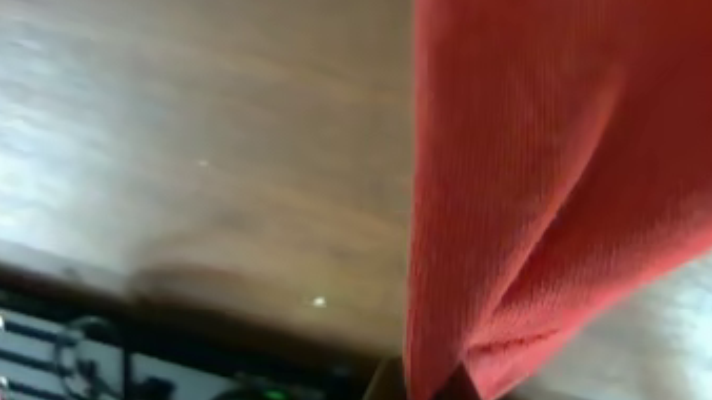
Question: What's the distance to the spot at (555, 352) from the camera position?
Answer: approx. 33.1 cm

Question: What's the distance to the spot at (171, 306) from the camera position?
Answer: approx. 36.7 cm

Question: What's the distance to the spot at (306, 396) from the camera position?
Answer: approx. 34.2 cm

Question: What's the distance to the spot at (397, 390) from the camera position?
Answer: approx. 8.2 cm

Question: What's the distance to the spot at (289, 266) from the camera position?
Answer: approx. 34.2 cm

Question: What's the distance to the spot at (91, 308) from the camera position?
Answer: approx. 37.7 cm

